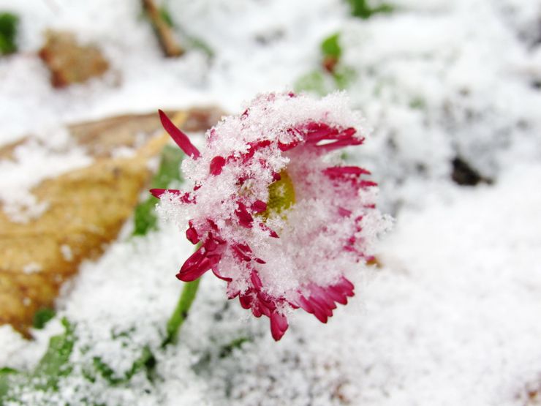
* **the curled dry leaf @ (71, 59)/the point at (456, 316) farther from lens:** The curled dry leaf @ (71, 59)
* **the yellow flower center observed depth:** 11.2 centimetres
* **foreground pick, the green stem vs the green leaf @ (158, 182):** The green stem
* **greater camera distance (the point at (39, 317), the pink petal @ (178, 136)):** The point at (39, 317)
